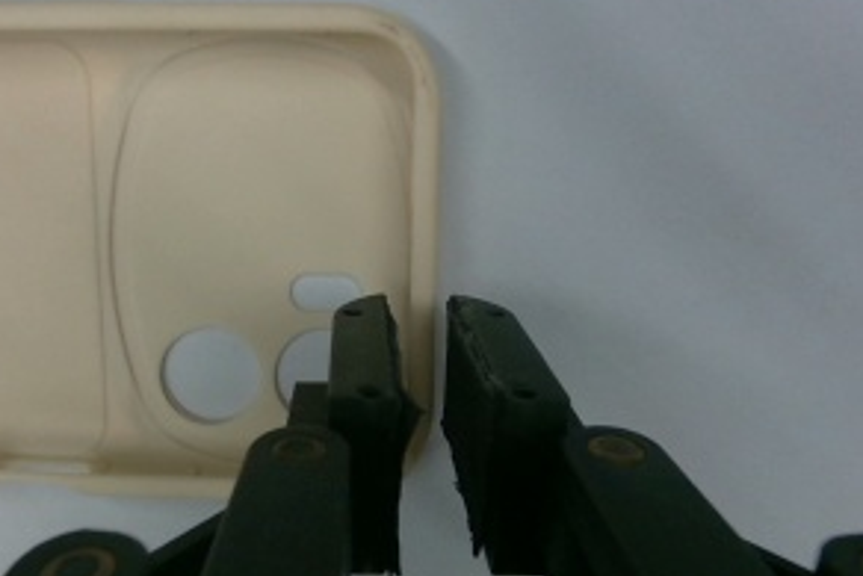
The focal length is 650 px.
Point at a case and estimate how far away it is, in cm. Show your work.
Position in the image: (78, 199)
Opposite edges: (85, 488), (87, 7)
Size in pixels = sqrt((87 - 85)**2 + (488 - 7)**2) = 481 px
Physical size ~ 8.6 cm
Depth = focal length * physical size / size in pixels = 650 * 8.6 / 481 = 11.6 cm
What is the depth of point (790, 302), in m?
0.114
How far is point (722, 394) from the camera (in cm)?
11.8
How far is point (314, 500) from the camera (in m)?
0.061
